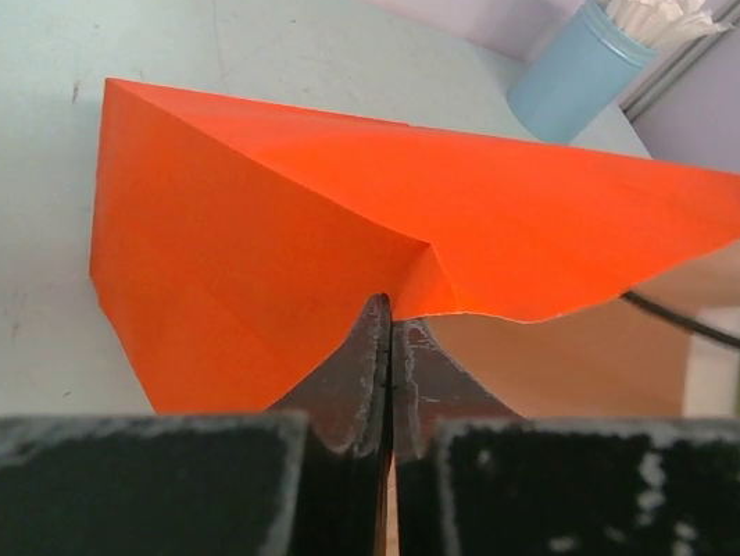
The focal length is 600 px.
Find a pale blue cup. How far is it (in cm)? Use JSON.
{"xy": [593, 60], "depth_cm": 67.4}
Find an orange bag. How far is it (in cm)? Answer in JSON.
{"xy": [279, 210], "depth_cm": 17.9}
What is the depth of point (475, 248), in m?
0.150
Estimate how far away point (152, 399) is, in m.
0.292
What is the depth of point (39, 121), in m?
0.376
